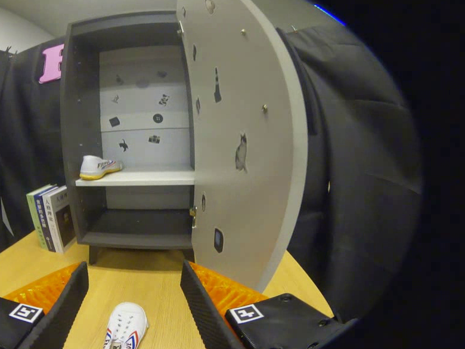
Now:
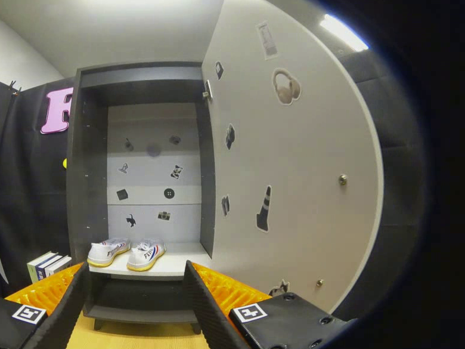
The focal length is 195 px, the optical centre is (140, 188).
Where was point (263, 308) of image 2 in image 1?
on the gripper
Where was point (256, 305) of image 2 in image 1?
on the gripper
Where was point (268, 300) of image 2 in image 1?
on the gripper
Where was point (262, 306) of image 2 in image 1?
on the gripper
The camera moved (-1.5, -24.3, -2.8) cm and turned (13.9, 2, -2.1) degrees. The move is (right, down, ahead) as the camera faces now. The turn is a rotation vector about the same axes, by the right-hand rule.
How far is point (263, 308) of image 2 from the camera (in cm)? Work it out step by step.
Match in image 1: it moves with the camera, so can't triangulate
Estimated depth: about 6.4 cm
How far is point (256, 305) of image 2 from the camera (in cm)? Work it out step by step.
Match in image 1: it moves with the camera, so can't triangulate
Estimated depth: about 6.8 cm
